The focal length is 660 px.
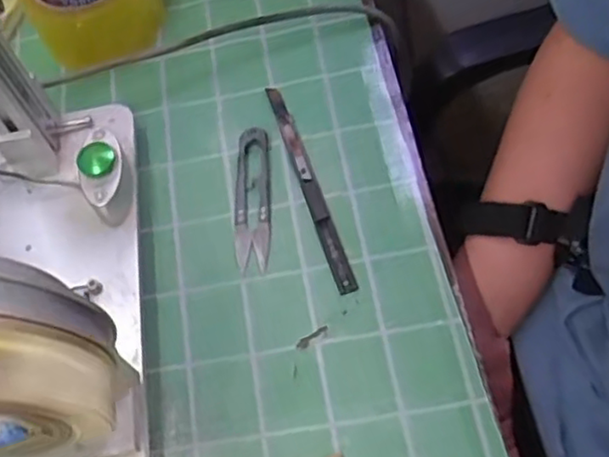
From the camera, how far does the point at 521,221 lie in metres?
0.445

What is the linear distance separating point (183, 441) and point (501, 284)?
0.757 feet

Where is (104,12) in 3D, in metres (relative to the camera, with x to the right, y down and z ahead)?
(-0.140, -0.151, 0.468)

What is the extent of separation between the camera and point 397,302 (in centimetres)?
39.2

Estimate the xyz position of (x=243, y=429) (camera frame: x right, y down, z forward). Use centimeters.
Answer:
(-3.4, 11.2, 36.1)

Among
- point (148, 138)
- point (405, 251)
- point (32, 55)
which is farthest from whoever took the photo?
point (32, 55)

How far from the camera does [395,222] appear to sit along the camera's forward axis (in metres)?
0.417

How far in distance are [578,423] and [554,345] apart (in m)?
0.051

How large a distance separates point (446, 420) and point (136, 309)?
186 millimetres

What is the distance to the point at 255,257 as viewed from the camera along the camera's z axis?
16.25 inches

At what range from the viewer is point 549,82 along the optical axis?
1.478ft

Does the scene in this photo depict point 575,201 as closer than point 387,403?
No

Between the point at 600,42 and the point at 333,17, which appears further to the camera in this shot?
the point at 333,17

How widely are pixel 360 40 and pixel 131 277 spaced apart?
23.5 centimetres

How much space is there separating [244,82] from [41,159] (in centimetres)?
15.1

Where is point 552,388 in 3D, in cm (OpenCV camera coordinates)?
(16.1, 10.5, 44.0)

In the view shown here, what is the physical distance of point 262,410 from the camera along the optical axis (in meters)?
0.366

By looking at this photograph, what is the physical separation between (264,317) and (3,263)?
0.194 m

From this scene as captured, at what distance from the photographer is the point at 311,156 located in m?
0.443

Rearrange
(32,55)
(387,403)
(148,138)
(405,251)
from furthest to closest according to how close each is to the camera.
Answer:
1. (32,55)
2. (148,138)
3. (405,251)
4. (387,403)

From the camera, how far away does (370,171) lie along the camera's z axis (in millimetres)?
436

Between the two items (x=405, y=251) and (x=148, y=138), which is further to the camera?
(x=148, y=138)

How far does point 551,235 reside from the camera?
44.3cm
